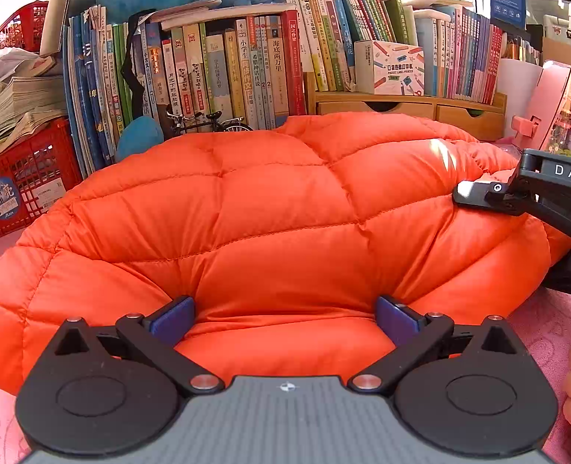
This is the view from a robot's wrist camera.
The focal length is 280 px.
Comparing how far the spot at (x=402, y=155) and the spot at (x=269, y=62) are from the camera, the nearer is the spot at (x=402, y=155).
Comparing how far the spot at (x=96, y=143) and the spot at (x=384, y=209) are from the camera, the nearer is the spot at (x=384, y=209).
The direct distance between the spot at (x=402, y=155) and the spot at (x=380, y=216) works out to 5.3cm.
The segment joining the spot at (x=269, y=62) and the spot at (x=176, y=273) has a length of 36.8cm.
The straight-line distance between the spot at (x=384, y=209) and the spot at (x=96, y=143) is 39.7cm.
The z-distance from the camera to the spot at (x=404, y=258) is 15.0cm.
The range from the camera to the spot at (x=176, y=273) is 15.2cm.
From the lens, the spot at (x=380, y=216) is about 15.6cm away.
